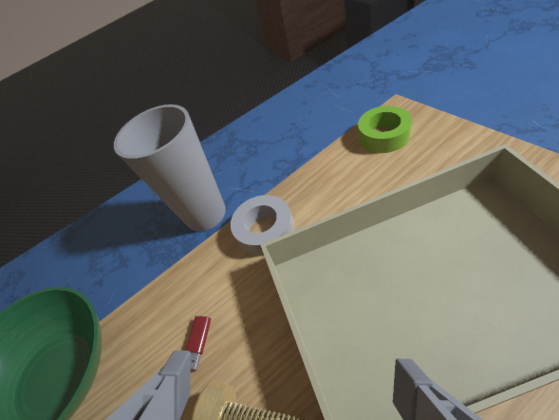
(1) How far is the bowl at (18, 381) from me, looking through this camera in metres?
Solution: 0.262 m
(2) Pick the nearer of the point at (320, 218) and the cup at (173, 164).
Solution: The cup at (173, 164)
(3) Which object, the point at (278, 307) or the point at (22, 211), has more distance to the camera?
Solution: The point at (22, 211)
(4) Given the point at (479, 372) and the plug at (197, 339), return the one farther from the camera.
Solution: The plug at (197, 339)
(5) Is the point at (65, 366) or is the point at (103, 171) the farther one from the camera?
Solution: The point at (103, 171)
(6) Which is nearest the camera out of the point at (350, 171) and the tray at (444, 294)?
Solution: The tray at (444, 294)
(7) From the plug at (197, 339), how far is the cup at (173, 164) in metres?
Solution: 0.140 m
